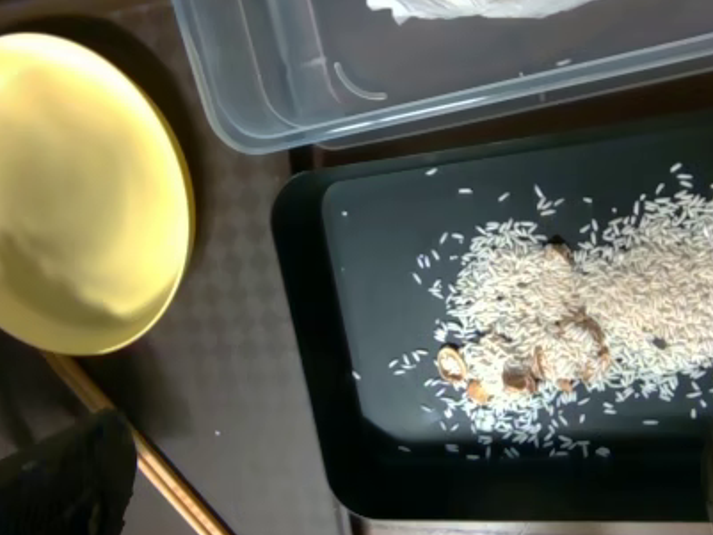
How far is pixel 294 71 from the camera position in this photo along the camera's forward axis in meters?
0.296

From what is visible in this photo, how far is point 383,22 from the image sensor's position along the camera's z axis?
27.8cm

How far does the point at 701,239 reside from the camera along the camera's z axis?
0.843 feet

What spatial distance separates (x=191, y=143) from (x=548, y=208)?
19.8cm

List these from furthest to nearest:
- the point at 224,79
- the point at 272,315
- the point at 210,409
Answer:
1. the point at 210,409
2. the point at 272,315
3. the point at 224,79

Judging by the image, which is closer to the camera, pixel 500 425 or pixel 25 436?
pixel 500 425

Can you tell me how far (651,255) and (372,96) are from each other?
15.8 cm

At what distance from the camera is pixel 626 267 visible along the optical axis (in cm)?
27.0

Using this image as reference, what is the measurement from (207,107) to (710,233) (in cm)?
22.8

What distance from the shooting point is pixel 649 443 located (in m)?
0.291

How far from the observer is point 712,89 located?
243 millimetres

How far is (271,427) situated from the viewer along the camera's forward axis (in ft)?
1.186

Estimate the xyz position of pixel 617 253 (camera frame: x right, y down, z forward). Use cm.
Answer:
(12.8, -0.7, 27.0)

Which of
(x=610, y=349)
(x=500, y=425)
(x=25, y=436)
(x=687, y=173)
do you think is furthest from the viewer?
(x=25, y=436)

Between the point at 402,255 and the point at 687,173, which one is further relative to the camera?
the point at 402,255

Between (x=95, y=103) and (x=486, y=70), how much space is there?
22.2cm

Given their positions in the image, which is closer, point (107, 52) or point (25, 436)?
point (107, 52)

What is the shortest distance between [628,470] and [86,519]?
28.5cm

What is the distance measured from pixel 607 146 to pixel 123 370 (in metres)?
0.319

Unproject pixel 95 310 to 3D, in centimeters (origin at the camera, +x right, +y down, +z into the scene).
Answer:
(-16.1, 2.6, 37.6)

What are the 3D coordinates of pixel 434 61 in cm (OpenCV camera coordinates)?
(3.8, -10.0, 27.5)

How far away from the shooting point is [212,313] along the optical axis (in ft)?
1.161

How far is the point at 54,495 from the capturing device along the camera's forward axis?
8.1 centimetres
